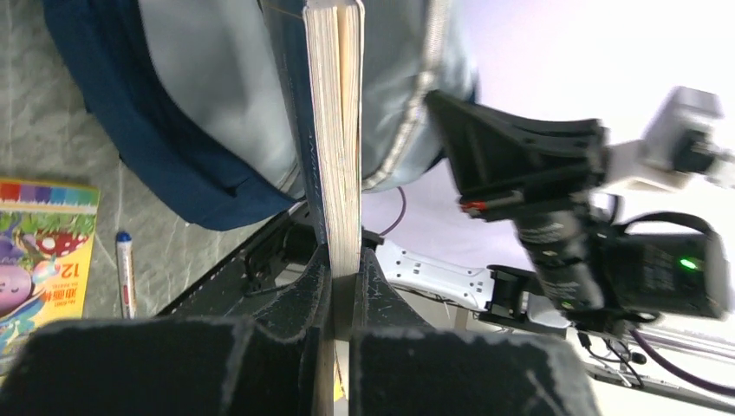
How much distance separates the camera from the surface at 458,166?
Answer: 29.2 cm
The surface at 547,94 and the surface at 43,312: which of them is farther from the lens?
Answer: the surface at 547,94
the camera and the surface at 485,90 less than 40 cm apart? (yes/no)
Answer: no
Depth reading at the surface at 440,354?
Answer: 3.2 cm
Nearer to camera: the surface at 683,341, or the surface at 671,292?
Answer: the surface at 671,292
